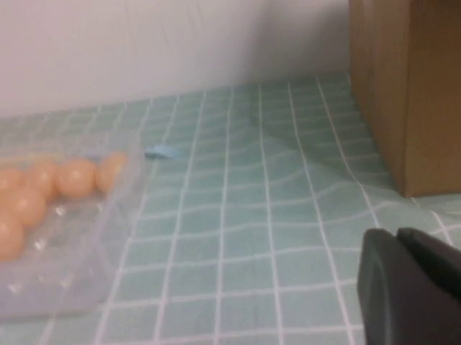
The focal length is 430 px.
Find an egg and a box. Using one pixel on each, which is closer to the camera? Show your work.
Egg: pixel (75, 183), depth ~ 49.5 cm
Box: pixel (405, 46), depth ~ 35.3 cm
Compare the depths: 35.3 < 49.5
Closer: box
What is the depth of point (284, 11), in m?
0.712
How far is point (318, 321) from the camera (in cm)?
31.7
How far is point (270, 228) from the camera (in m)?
0.413
